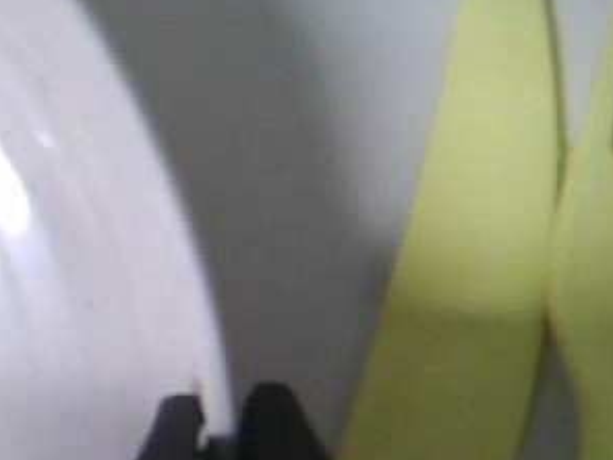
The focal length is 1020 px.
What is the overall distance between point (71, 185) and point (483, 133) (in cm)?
5.7

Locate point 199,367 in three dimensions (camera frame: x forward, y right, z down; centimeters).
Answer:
(12.6, -1.3, 1.7)

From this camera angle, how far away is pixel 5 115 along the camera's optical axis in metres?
0.142

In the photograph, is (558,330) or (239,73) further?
(239,73)

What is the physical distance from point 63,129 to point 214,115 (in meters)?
0.027

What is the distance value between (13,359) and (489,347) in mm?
68

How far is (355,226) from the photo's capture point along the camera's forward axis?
14.9 cm

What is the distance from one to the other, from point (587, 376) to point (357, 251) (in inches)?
1.38

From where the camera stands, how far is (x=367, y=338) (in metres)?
0.146

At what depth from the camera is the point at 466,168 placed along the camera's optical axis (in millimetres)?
142

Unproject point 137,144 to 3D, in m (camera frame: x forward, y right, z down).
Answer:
(0.132, -0.022, -0.011)

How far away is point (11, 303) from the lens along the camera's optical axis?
0.485 ft

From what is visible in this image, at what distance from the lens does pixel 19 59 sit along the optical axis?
13.8 cm

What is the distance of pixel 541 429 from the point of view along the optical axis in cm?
13.8

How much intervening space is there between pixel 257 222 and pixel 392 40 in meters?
0.033

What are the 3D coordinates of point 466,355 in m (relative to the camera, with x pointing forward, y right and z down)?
(0.139, 0.021, 0.017)

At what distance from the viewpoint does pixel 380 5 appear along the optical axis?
0.496ft

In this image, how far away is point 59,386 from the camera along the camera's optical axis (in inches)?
5.78
